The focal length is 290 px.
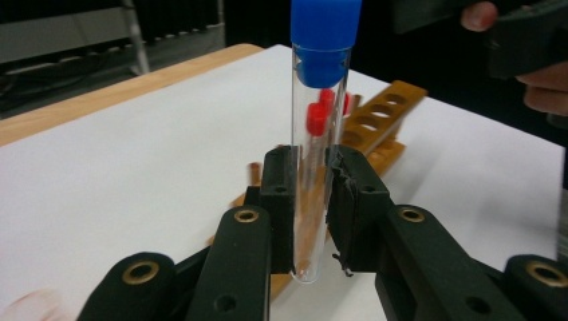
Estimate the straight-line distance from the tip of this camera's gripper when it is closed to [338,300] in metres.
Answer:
0.144

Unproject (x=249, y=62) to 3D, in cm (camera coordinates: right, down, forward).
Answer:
(-6.3, -18.2, 53.4)

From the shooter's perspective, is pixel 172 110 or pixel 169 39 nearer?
pixel 172 110

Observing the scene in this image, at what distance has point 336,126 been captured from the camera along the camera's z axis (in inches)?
2.84

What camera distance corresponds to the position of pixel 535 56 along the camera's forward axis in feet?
0.358

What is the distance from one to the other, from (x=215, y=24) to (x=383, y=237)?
278.7cm

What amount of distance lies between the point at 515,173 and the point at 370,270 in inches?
14.36

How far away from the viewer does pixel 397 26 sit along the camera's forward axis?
19.9 centimetres

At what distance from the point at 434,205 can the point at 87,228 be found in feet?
1.068

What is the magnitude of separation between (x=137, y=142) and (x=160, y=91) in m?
0.124

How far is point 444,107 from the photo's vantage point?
45.3 cm

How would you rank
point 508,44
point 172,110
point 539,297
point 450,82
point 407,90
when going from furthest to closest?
point 450,82 → point 172,110 → point 407,90 → point 508,44 → point 539,297

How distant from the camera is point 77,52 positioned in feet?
6.048

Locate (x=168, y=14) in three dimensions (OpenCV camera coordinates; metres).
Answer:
(-0.866, -1.101, 2.157)

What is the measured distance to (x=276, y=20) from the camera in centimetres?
127.4

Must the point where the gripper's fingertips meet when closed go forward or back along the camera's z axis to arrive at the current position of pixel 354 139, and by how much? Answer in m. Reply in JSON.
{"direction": "forward", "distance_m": 0.116}

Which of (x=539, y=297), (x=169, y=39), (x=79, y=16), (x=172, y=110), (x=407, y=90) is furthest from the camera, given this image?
(x=169, y=39)

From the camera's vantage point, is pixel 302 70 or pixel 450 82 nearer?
pixel 302 70

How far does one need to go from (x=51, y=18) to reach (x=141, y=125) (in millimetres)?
1479

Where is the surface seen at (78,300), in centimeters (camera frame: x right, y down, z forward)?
(-14.5, 9.8, 20.3)

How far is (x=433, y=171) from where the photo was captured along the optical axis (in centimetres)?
33.6

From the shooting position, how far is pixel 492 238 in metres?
0.269

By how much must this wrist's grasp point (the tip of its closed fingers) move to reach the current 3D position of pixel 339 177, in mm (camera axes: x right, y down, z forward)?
(7, -3, -26)

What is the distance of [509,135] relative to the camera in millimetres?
407

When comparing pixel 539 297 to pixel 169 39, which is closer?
pixel 539 297

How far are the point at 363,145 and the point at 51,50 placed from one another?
1765mm

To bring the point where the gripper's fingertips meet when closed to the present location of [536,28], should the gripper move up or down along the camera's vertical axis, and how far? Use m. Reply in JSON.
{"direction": "up", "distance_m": 0.056}
